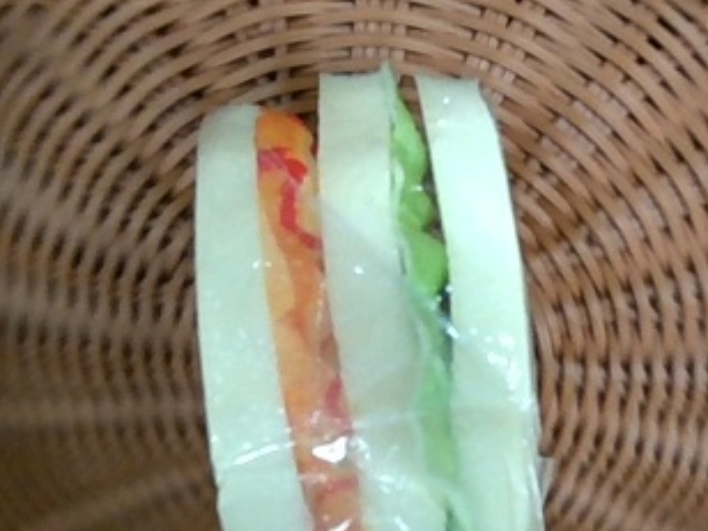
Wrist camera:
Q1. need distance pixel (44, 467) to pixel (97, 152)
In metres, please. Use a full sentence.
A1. The segment joining pixel (44, 467) and pixel (97, 152) has a length of 0.079 m.

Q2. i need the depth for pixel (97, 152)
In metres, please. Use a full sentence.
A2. From the lens, pixel (97, 152) is about 0.206 m away.

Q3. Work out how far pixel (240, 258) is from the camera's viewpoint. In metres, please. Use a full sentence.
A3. Pixel (240, 258) appears at a camera distance of 0.133 m.

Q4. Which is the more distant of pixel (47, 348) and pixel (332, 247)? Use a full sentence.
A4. Depth comparison of pixel (47, 348) and pixel (332, 247): the farther is pixel (47, 348).

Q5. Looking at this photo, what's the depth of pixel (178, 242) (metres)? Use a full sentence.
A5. From where the picture was taken, pixel (178, 242) is about 0.209 m away.

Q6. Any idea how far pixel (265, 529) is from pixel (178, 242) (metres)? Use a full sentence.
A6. Between pixel (265, 529) and pixel (178, 242), the distance is 0.099 m.

